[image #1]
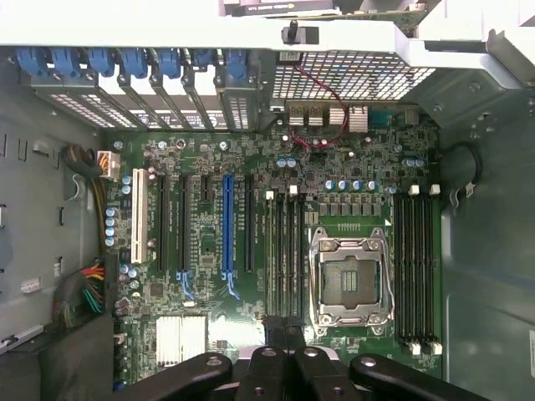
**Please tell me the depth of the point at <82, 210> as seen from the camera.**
Roughly 28.3 centimetres from the viewpoint.

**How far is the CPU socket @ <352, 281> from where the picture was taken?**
Maybe 31.3 centimetres.

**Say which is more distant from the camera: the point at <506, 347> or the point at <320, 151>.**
That's the point at <320, 151>.

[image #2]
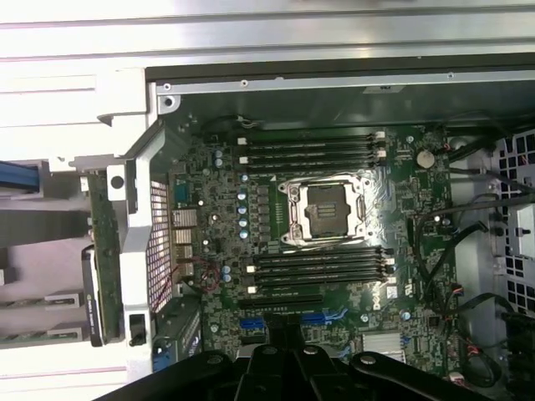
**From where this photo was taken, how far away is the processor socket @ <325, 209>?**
The depth is 36.0 centimetres.

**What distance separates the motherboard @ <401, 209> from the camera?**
The depth is 36.5 centimetres.

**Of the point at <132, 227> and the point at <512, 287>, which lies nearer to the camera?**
Closer: the point at <132, 227>

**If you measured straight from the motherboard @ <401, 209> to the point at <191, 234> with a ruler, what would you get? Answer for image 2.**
My estimate is 23.0 centimetres.

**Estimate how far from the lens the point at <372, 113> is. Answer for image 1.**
Maybe 30.9 centimetres.

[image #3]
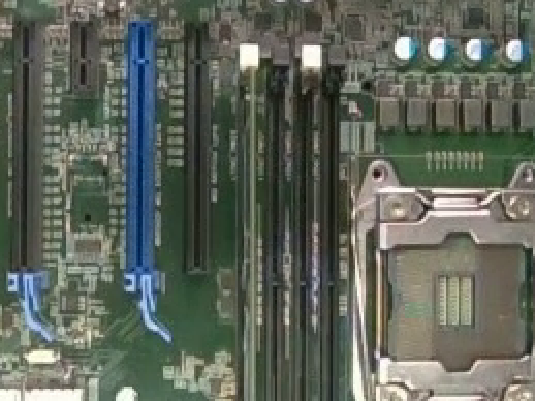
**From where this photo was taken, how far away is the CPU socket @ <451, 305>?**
It's 30.1 centimetres away.

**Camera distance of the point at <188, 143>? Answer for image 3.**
Estimated at 29.8 centimetres.

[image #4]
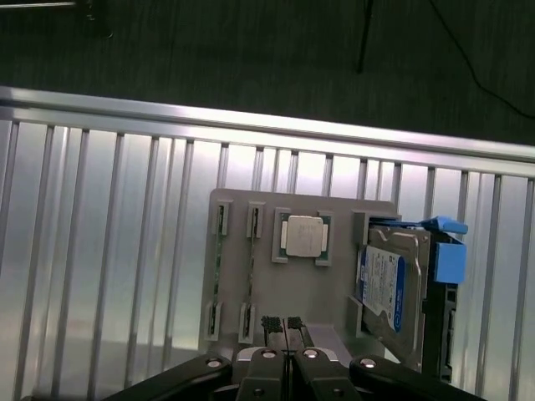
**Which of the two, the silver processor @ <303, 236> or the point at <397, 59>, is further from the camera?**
The point at <397, 59> is deeper.

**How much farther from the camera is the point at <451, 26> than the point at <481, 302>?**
Around 89.8 centimetres, I think.

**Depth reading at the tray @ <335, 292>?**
Around 36.4 centimetres.

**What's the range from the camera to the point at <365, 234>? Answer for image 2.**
Estimated at 36.1 centimetres.

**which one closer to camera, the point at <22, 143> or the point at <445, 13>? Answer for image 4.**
It looks like the point at <22, 143> is nearer.

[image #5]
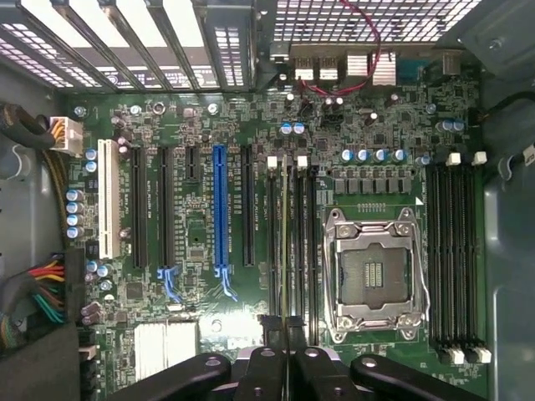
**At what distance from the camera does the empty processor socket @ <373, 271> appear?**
I'd say 25.2 centimetres.

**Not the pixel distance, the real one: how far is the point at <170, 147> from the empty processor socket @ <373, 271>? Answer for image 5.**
Just about 18.2 centimetres.

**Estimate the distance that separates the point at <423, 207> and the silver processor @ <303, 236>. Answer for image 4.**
Roughly 14.7 centimetres.

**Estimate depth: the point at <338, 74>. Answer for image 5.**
24.4 centimetres, roughly.

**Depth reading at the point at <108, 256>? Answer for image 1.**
Estimated at 29.2 centimetres.

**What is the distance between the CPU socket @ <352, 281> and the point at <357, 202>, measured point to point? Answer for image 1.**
roughly 7.5 centimetres

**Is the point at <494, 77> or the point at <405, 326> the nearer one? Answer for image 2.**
The point at <494, 77> is in front.

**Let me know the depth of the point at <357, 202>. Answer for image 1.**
Its depth is about 31.8 centimetres.

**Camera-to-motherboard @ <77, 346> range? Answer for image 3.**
About 29.3 centimetres.

